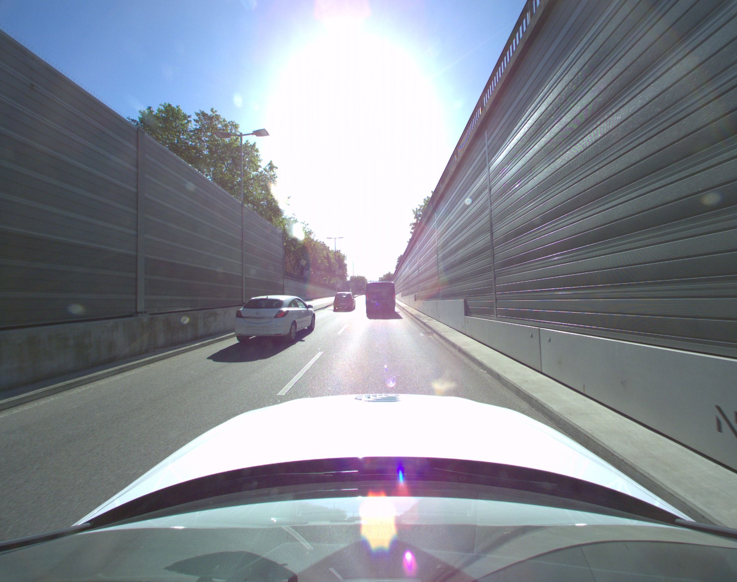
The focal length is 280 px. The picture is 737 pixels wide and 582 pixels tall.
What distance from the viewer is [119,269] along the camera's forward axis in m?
6.07

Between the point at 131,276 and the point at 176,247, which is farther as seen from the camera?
the point at 176,247

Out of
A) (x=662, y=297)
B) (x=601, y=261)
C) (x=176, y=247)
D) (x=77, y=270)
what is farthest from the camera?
(x=176, y=247)

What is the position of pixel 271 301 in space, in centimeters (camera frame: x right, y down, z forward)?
(-283, 35, 765)

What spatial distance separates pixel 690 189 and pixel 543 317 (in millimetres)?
2492

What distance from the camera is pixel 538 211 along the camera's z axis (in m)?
4.51

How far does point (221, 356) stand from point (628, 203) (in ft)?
25.6

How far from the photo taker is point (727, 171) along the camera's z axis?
2.06 m

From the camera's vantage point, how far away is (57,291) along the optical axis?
16.0ft

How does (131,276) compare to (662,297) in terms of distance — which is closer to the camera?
(662,297)

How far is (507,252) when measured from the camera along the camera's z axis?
563cm

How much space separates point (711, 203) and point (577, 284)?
163cm

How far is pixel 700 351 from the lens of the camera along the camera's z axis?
2259mm

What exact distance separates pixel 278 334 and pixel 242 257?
5.57m

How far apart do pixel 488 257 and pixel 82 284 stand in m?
8.47

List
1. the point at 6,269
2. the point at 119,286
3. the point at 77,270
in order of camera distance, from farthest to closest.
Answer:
the point at 119,286, the point at 77,270, the point at 6,269

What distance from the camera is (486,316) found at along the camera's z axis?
22.5 feet

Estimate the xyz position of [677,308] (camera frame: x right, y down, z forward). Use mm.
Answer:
(2695, 170, 2447)

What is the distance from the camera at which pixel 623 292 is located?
2981 mm

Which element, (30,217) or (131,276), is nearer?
(30,217)

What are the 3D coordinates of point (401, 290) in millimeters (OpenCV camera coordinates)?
(3386, 63, 33842)

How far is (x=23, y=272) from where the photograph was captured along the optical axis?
4.43 meters

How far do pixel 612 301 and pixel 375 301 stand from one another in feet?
50.1
